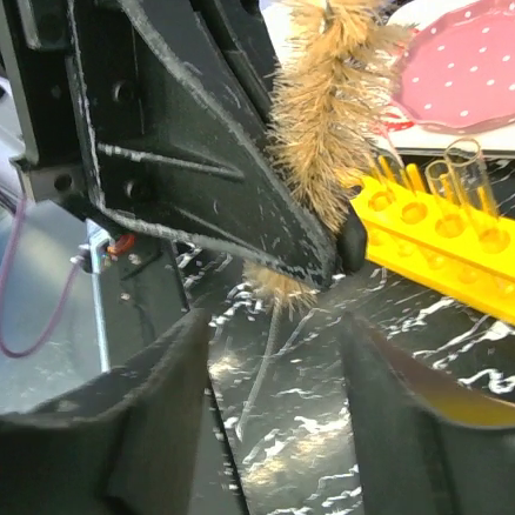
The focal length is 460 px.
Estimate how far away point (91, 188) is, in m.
0.145
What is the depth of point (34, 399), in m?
0.592
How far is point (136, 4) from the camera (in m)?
0.106
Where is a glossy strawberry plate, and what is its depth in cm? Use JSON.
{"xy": [499, 55], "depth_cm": 49.2}
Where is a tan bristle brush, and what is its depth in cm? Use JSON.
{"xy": [336, 79], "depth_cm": 9.8}
